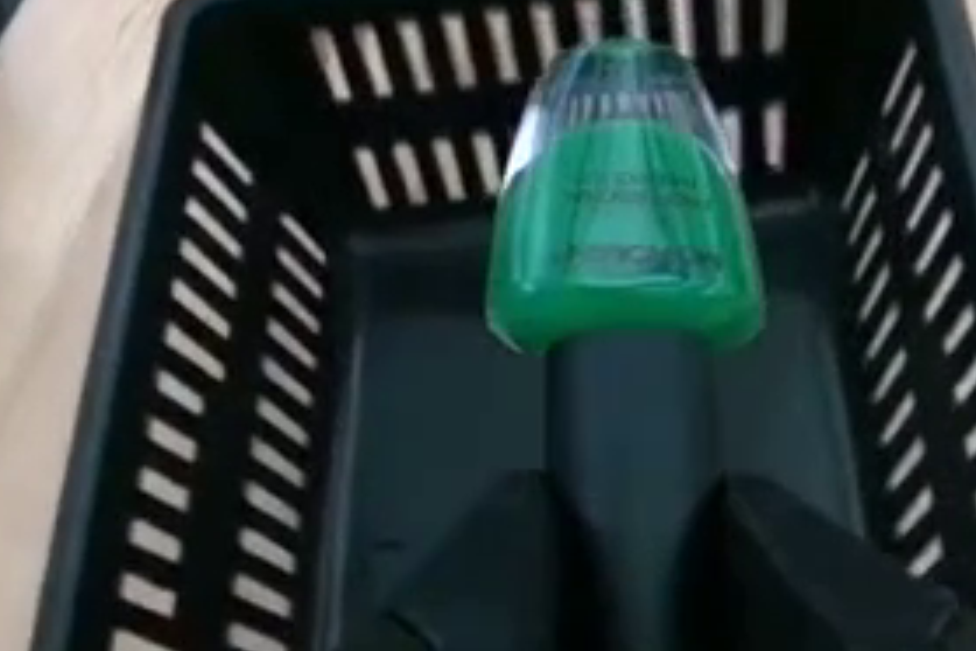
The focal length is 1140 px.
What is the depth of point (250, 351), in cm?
17.1
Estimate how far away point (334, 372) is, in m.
0.193
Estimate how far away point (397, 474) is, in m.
0.184
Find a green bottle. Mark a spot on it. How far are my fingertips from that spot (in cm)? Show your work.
Where the fingertips would meet: pixel (625, 514), depth ≈ 10.9 cm
Green bottle: pixel (620, 232), depth ≈ 10.2 cm
Ahead = object depth − fingertip depth = 10.2 − 10.9 = -0.7 cm
Right of the fingertips ≈ -0.1 cm
Down from the fingertips ≈ -2.6 cm
Straight-line distance = √(ahead² + right² + down²) = √((-0.7)² + (-0.1)² + (-2.6)²) = 2.7 cm
